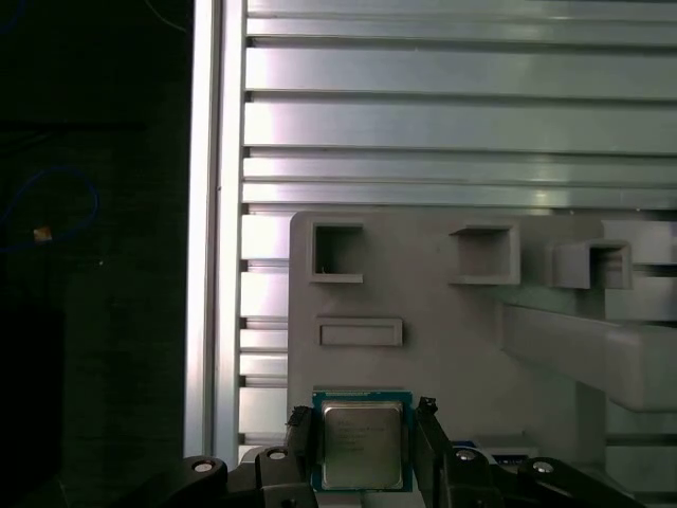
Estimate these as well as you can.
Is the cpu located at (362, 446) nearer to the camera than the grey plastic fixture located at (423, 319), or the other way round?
The cpu, by the look of it.
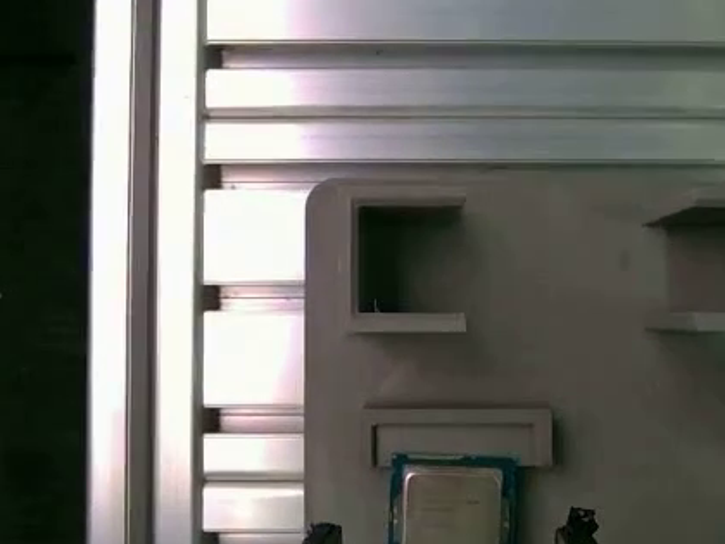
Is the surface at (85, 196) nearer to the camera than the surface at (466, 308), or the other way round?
The surface at (466, 308), by the look of it.
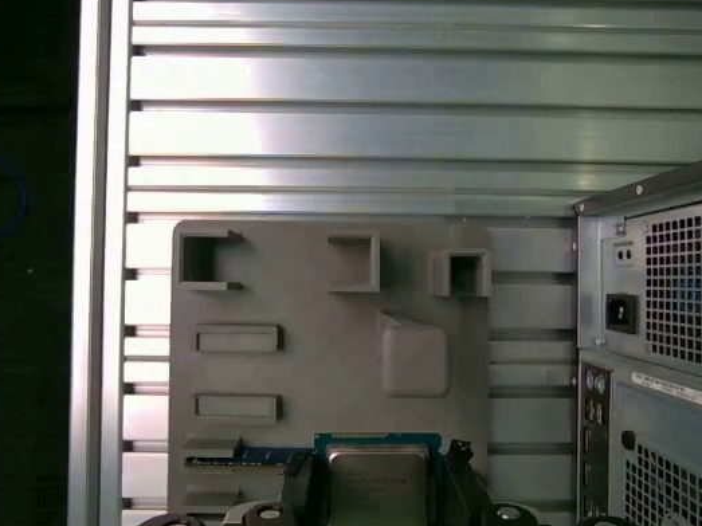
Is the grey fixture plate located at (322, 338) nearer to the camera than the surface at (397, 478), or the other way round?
The surface at (397, 478), by the look of it.
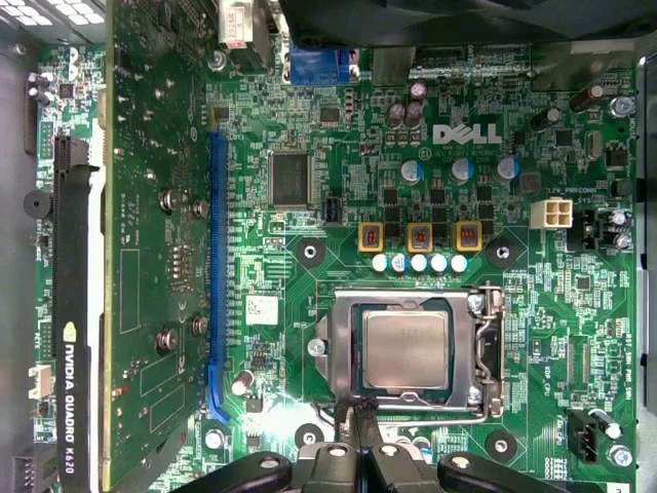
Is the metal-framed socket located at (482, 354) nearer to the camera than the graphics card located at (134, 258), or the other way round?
The graphics card, by the look of it.
